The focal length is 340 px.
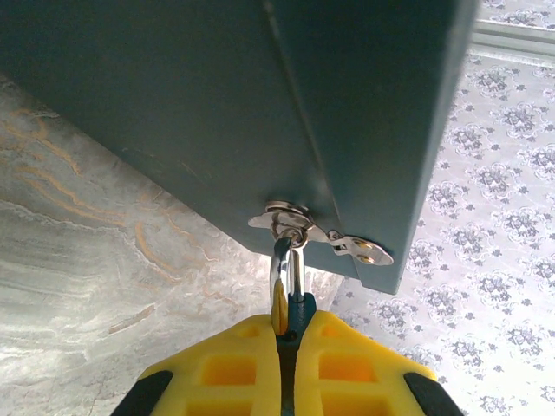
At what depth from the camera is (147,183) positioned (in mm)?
132

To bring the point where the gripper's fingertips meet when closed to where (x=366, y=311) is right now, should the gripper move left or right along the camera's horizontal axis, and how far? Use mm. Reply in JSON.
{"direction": "right", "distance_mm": 155}

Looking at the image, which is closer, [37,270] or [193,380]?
[193,380]

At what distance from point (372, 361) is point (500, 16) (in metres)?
0.728

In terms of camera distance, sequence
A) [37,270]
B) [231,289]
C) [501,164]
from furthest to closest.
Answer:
[501,164] > [231,289] > [37,270]

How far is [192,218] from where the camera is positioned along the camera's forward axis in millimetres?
165

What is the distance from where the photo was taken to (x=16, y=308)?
105mm

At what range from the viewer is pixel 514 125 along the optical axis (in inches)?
23.42

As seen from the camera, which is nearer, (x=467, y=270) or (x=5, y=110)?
(x=5, y=110)

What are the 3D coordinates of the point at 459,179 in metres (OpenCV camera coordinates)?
(0.321, -0.052, 0.612)

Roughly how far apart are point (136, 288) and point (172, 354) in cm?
6.8

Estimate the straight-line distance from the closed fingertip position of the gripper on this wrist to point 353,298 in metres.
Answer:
0.577

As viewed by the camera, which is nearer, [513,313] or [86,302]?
[86,302]

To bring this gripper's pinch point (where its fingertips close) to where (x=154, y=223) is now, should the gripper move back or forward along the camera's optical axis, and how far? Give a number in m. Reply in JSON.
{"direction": "forward", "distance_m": 0.050}

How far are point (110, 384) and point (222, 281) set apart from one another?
0.262ft

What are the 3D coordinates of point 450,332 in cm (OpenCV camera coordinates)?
(28.7, 21.1, 57.4)

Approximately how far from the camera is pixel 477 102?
623 millimetres

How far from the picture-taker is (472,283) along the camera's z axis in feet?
1.888

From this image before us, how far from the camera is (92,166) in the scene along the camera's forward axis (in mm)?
109

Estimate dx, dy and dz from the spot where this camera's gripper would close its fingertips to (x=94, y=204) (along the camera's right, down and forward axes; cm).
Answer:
(-6.5, -3.6, 2.2)

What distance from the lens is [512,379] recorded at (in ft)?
1.743

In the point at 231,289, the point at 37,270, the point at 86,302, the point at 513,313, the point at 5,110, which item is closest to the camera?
the point at 5,110

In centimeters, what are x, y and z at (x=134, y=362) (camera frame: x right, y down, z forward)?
(-7.3, 7.7, 16.8)

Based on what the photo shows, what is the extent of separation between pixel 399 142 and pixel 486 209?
64.0cm

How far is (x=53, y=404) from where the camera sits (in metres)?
0.132

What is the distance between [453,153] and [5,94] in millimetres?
667

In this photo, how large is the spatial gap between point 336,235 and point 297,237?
1.1 centimetres
